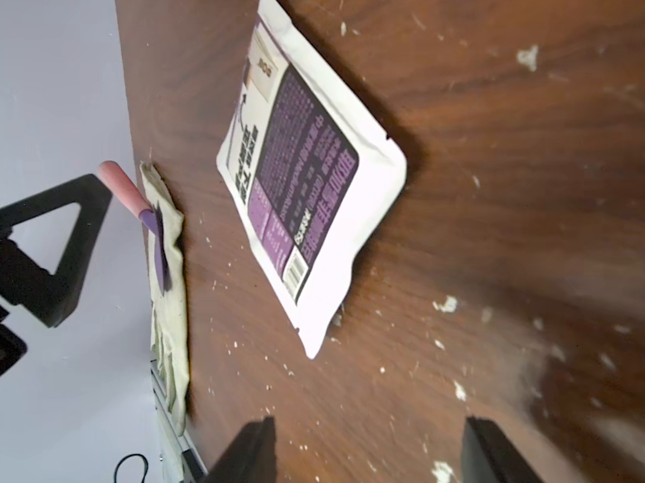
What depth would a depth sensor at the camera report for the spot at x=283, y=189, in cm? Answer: 17.7 cm
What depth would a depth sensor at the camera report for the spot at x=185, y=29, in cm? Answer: 28.5 cm
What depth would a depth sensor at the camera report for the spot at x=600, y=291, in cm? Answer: 8.1 cm
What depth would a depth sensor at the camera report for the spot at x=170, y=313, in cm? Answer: 42.9 cm
